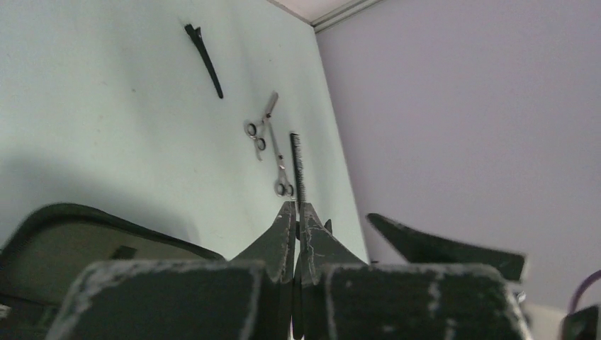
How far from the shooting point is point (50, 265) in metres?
0.260

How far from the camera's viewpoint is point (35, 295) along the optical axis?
0.829 ft

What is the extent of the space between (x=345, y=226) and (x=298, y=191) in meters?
0.223

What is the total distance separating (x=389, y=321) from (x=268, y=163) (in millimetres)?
543

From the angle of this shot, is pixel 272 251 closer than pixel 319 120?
Yes

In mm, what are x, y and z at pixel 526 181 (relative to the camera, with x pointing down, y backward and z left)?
(26, -703, -520)

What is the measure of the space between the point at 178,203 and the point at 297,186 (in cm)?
27.9

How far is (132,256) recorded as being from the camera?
0.300 m

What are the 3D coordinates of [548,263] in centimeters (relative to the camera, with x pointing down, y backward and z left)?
(21.5, -70.0, -57.1)

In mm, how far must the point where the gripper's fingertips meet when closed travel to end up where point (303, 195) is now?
488

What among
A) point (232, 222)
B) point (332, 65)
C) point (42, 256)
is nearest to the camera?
point (42, 256)

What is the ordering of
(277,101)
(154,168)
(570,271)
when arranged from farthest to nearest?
(570,271) → (277,101) → (154,168)

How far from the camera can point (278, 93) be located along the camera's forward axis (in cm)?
64.3

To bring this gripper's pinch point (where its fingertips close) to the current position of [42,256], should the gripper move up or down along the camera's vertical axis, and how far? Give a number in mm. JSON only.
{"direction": "down", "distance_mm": 54}

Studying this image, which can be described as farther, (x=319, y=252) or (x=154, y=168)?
(x=154, y=168)

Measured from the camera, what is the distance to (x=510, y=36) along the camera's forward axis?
686mm

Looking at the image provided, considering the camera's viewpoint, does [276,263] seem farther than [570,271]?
No

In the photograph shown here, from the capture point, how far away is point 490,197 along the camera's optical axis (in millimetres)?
744

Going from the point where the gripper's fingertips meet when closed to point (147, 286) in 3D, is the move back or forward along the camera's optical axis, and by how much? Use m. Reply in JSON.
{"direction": "back", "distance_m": 0.117}

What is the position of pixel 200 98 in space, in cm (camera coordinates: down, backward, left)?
(-10.8, -46.0, 15.4)

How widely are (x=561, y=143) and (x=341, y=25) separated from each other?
62.0cm

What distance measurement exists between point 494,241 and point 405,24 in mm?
597

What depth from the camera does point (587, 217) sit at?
657 mm

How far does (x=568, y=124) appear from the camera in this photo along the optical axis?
25.74 inches

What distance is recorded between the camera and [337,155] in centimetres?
82.7

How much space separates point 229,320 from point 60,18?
420mm

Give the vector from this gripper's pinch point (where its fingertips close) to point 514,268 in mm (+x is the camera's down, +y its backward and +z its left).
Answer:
(55, -80, -163)
